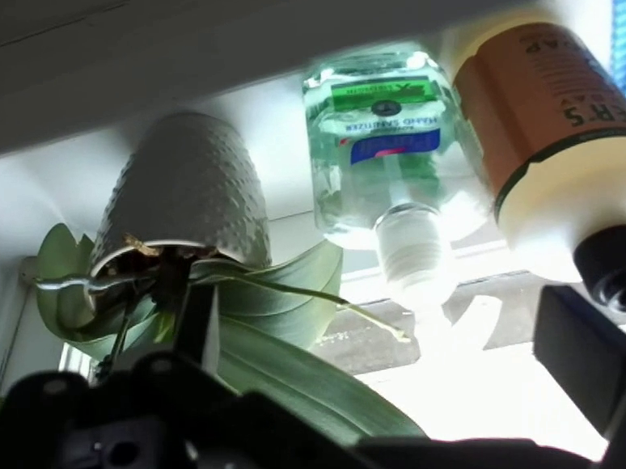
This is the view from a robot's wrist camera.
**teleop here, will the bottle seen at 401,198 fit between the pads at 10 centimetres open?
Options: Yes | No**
Yes

